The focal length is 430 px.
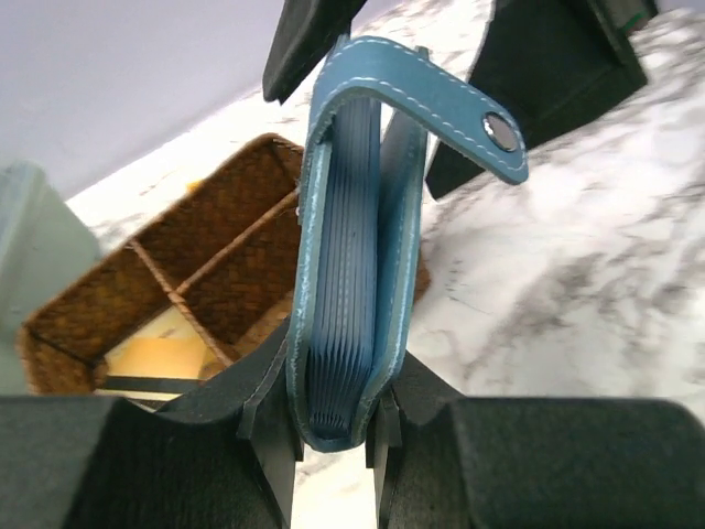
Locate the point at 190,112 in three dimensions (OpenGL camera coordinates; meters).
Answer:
(-0.235, 0.222, -0.608)

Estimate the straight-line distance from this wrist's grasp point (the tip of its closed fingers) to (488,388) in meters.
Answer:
0.167

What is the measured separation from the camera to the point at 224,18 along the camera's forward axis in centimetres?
55.5

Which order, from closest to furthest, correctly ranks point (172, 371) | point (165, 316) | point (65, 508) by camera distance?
1. point (65, 508)
2. point (172, 371)
3. point (165, 316)

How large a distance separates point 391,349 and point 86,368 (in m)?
0.387

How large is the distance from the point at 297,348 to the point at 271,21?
62.7 centimetres

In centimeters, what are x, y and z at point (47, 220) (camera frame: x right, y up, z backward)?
(-29.4, 4.7, -40.7)

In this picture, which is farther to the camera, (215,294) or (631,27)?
(215,294)

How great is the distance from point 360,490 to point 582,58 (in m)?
0.249

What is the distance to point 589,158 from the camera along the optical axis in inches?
14.34

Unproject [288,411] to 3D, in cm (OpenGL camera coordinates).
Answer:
(-1.6, -3.3, -10.0)

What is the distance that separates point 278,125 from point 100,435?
21.59 inches

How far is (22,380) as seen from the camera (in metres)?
0.359

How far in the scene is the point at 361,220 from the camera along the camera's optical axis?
0.299 feet

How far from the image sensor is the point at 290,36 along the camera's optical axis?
0.392 ft

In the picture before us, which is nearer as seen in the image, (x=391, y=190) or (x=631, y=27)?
(x=391, y=190)

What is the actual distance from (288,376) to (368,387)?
1.6cm

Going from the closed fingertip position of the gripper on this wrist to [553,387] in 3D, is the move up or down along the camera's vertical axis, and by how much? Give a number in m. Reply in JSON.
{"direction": "down", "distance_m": 0.054}

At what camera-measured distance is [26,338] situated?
12.66 inches

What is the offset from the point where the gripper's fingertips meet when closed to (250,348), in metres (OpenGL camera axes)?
(-0.078, -0.044, -0.197)

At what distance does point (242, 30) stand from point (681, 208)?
1.792 feet

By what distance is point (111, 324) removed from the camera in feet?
1.236

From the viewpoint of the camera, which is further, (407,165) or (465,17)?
(465,17)

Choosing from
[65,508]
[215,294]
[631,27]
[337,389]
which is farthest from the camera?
[215,294]

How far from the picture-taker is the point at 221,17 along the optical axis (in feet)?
1.813

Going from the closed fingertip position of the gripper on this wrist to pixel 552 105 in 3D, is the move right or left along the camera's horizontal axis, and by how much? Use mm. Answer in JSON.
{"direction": "right", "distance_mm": 78}

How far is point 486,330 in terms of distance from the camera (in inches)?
11.82
